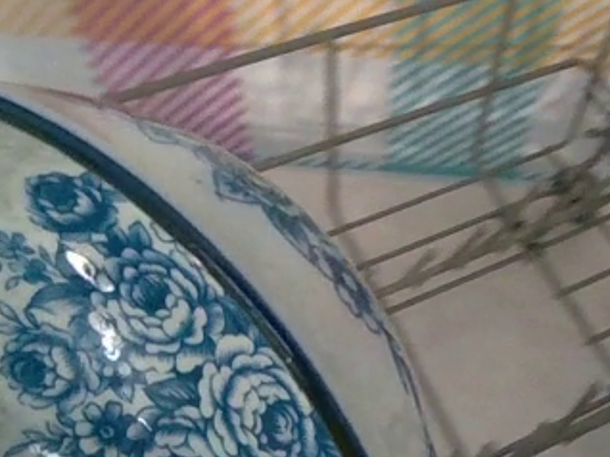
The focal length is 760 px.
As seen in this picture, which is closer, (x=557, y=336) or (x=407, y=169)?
(x=557, y=336)

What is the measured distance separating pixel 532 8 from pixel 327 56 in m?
0.114

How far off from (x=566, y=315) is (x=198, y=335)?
0.291 m

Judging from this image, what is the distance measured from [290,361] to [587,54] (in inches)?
15.07

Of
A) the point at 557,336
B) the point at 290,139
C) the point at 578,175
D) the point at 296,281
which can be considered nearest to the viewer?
the point at 296,281

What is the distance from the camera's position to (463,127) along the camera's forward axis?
45.8 centimetres

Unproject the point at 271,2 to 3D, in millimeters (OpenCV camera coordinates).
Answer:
(-17, -118, 402)

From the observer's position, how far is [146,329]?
14.3cm

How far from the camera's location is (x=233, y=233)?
0.076 meters

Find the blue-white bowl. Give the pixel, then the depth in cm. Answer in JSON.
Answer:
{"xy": [83, 413], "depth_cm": 14.9}

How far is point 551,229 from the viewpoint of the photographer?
1.329 feet

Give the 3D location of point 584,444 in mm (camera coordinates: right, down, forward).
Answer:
(132, 102, 342)

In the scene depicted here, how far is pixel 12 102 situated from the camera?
0.250 ft

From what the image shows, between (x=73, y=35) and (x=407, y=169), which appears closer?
(x=73, y=35)

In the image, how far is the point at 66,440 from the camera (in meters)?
0.149

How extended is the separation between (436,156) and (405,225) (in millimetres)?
77

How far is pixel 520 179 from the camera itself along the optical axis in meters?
0.435

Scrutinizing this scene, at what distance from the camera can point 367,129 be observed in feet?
1.515
